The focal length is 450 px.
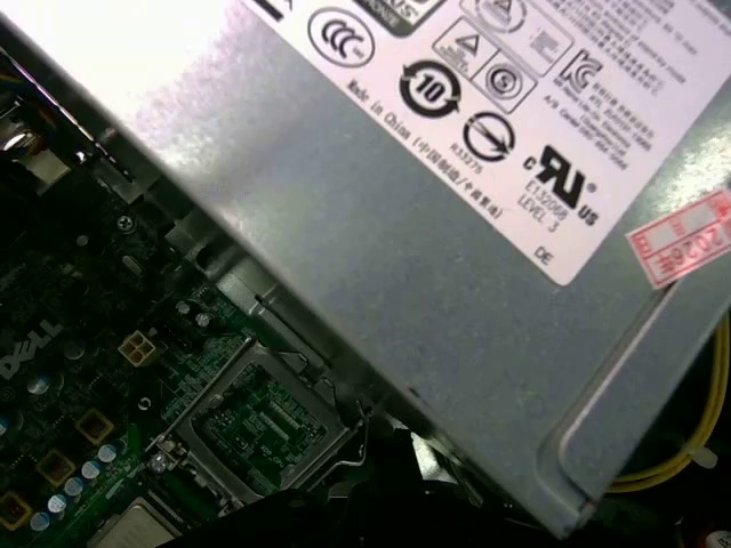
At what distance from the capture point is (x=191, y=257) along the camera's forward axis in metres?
0.185

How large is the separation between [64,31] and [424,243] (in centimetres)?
4.2

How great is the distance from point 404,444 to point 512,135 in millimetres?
112

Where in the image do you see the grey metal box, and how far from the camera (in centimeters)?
(457, 263), 4.6 centimeters

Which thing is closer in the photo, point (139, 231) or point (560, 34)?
point (560, 34)

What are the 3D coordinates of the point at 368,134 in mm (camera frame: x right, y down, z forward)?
(0, -15, 47)

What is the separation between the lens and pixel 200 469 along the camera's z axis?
16.7 centimetres

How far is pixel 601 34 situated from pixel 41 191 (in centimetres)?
17.0

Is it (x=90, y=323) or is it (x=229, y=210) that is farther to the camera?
(x=90, y=323)

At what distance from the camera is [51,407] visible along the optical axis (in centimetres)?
16.6

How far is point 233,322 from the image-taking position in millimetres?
180

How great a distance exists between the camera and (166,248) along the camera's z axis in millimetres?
183

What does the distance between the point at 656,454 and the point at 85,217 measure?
0.715 feet

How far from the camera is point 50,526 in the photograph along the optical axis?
0.159m

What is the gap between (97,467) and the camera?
16.0 cm

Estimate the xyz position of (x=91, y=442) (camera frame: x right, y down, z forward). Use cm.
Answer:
(-9.8, 5.8, 16.0)

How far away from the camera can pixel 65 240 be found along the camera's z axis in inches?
6.83

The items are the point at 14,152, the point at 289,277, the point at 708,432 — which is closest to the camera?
the point at 289,277
